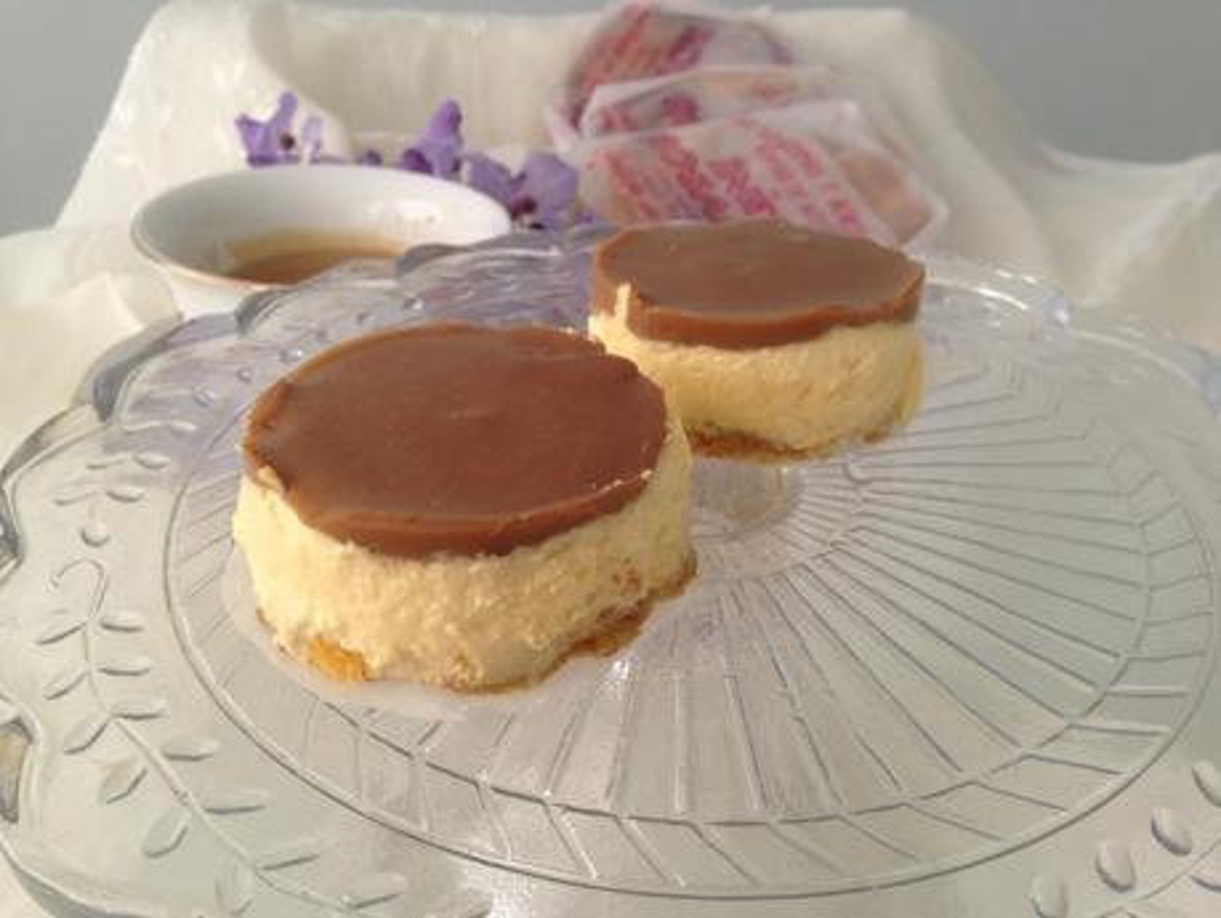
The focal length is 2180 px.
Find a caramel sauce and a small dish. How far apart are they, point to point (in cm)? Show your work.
Caramel sauce: at (456, 440), depth ≈ 41.2 cm
Small dish: at (299, 224), depth ≈ 56.0 cm
Offset in the image plane ≈ 7.6 cm
Depth offset = 56.0 − 41.2 = 14.8 cm
Distance = √(offset in the image plane² + depth offset²) = √(7.6² + 14.8²) = 16.6 cm
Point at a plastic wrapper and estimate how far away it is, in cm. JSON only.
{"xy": [764, 174], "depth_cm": 64.2}
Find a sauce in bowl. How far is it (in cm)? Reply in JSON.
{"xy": [301, 254], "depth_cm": 56.1}
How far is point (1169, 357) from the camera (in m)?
0.491
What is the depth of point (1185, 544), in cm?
43.7
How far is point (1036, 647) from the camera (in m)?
0.414
